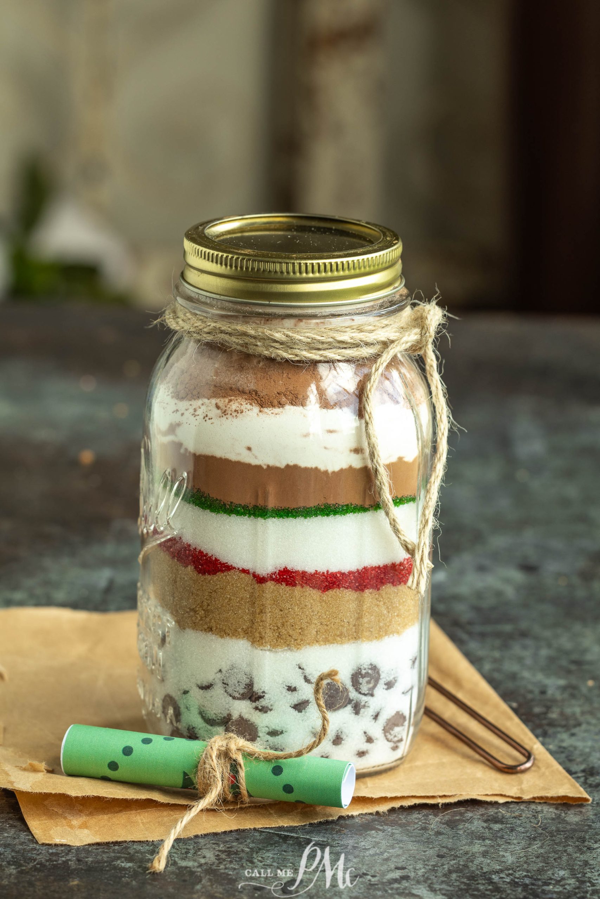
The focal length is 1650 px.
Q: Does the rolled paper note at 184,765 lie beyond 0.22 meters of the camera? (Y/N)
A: Y.
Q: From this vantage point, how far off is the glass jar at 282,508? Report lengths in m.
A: 0.533
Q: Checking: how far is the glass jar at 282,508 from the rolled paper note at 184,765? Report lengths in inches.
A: 3.6
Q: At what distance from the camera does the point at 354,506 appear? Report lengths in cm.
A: 53.7
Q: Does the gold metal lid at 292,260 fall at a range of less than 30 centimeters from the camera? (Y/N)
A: N.
